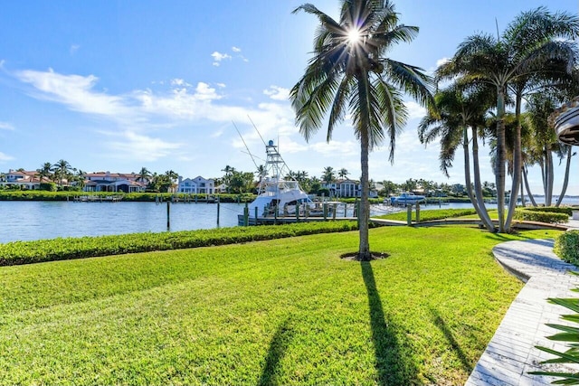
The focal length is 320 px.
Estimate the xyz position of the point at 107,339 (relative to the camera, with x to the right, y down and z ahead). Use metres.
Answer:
(-2.20, 1.76, 3.89)

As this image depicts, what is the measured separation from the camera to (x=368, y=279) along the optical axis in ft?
20.1

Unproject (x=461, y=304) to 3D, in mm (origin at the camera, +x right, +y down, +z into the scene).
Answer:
(2520, 1627, 4723)

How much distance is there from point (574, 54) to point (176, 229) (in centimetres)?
2436

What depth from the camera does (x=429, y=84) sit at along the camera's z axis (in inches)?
313

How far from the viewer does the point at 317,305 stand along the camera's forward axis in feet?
15.7

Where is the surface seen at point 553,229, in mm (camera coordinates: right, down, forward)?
(11630, 1596, 14242)

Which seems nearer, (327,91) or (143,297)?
(143,297)

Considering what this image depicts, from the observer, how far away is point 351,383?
2975 millimetres

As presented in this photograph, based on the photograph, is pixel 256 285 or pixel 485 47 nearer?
pixel 256 285

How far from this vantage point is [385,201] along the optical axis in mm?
61125

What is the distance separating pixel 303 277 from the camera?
6.35m

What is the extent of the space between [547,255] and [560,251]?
0.27 m

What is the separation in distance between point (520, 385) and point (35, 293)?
23.2 ft

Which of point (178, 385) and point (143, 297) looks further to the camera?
point (143, 297)

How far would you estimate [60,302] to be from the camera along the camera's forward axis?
5.36m

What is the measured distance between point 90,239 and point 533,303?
1150 cm

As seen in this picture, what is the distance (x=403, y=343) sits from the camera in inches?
144

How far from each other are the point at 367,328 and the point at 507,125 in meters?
15.0

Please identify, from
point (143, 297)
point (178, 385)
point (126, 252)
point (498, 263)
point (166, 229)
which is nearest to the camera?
point (178, 385)

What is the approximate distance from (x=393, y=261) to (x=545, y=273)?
9.23ft

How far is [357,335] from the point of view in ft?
12.6

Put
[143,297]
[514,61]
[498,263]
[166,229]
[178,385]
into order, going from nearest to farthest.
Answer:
[178,385] → [143,297] → [498,263] → [514,61] → [166,229]
